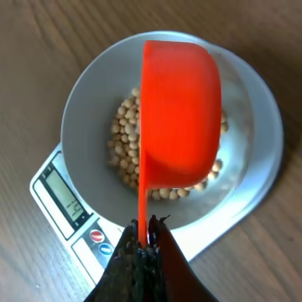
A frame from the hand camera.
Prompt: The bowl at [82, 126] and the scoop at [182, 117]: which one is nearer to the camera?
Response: the scoop

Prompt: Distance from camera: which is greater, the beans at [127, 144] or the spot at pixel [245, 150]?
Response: the beans at [127, 144]

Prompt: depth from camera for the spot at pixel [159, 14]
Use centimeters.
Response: 25.2 cm

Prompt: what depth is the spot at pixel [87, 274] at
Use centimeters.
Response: 24.2 cm

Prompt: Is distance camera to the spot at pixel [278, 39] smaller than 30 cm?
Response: yep

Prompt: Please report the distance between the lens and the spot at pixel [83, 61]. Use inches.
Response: 10.9 in

